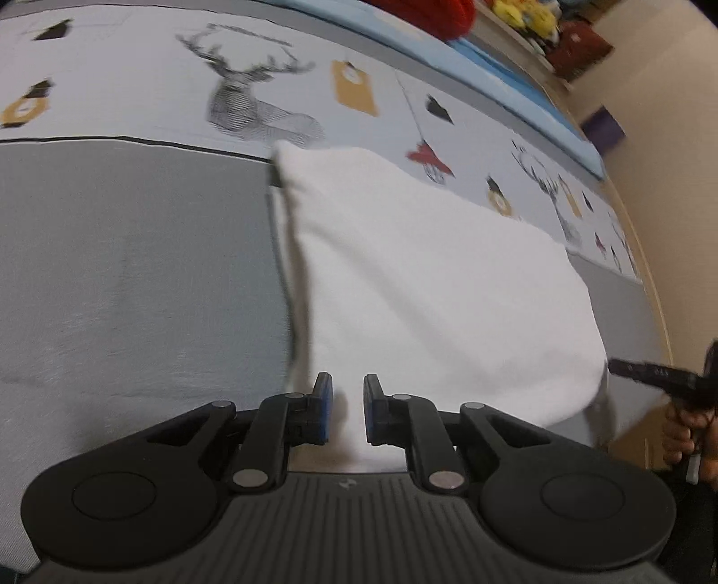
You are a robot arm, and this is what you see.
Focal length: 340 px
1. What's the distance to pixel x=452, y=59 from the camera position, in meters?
I'd estimate 0.607 m.
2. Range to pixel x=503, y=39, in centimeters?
Pixel x=503, y=39 sits about 100.5 cm away.
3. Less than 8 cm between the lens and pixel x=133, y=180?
nope
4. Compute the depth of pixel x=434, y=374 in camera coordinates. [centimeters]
24.2 cm.
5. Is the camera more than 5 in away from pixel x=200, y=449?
nope
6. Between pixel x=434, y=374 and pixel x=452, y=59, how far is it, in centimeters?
Roughly 74.2 cm in a straight line.
